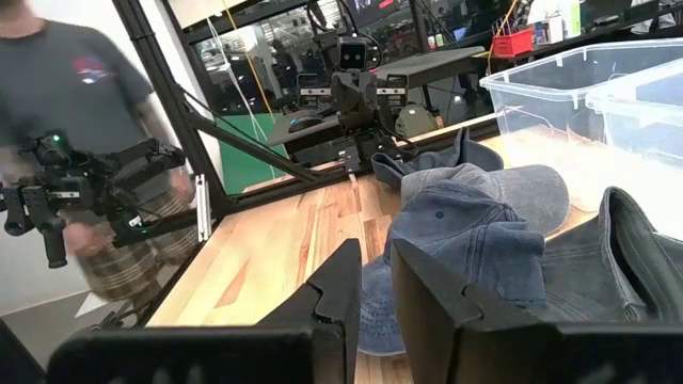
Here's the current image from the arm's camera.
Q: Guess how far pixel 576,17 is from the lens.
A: 214.8 centimeters.
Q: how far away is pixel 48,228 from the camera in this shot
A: 63.8 centimeters.
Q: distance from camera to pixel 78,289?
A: 297.0 centimeters.
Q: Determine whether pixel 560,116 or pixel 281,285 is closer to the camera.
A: Pixel 560,116.
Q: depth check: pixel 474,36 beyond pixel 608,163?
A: Yes.
